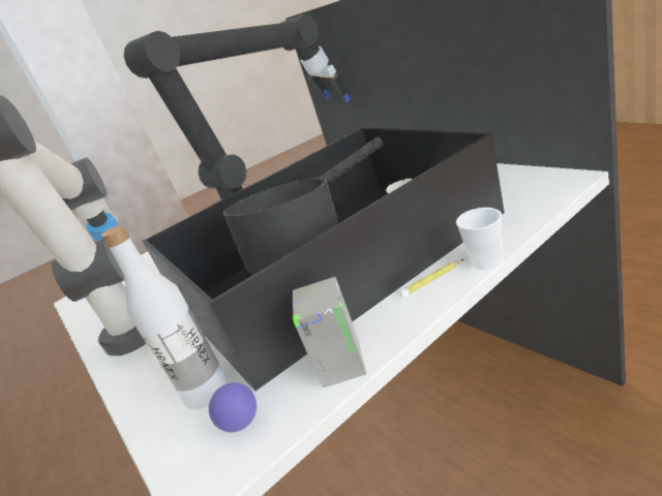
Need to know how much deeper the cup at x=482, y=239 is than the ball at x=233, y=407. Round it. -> 0.15m.
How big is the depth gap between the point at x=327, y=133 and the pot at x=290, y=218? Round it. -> 0.89m.
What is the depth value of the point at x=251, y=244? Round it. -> 0.84m.
